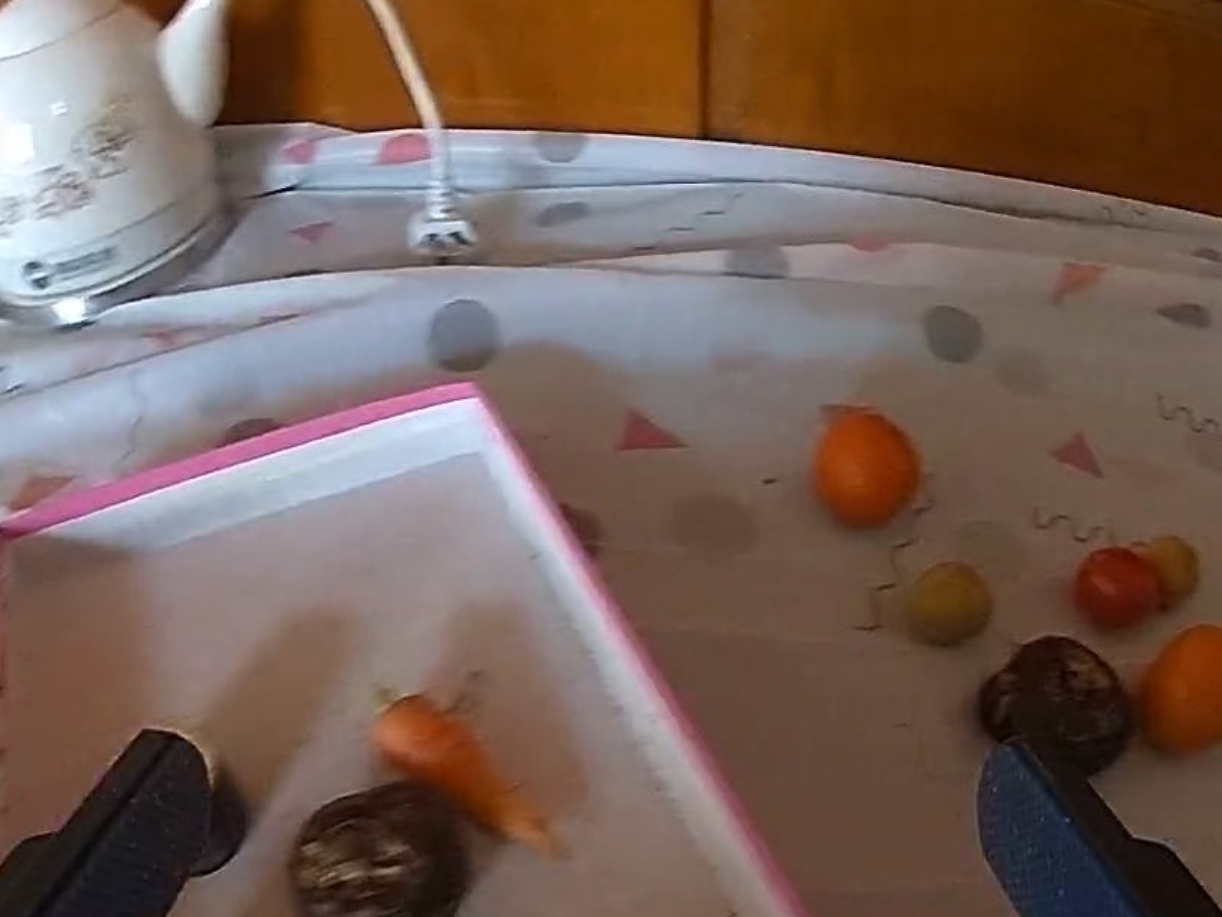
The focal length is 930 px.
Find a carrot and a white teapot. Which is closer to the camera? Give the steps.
Carrot: pixel (419, 737), depth ~ 23.1 cm
White teapot: pixel (85, 112), depth ~ 38.6 cm
Comparison: 23.1 < 38.6
Closer to the camera: carrot
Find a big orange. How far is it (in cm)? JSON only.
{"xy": [1197, 690], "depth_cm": 22.9}
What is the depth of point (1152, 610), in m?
0.28
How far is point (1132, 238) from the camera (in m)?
0.47
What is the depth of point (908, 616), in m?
0.29
